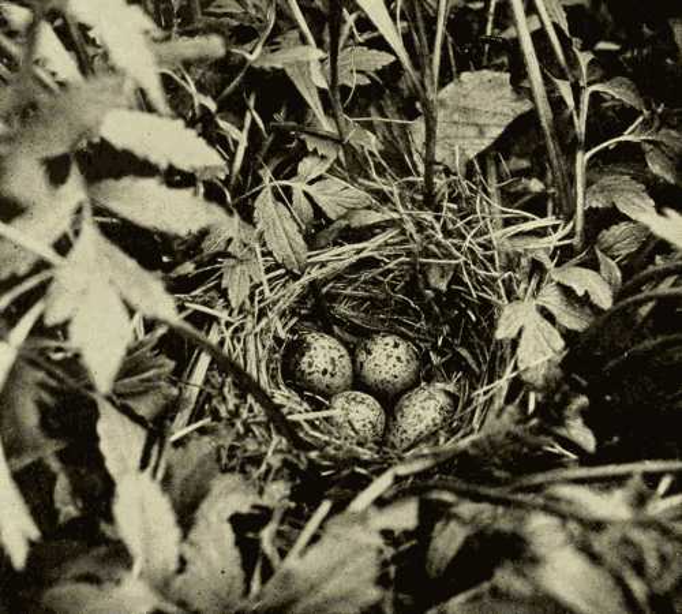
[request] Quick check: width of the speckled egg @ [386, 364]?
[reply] 1.9 cm.
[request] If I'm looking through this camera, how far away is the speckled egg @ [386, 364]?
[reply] 34.4 cm.
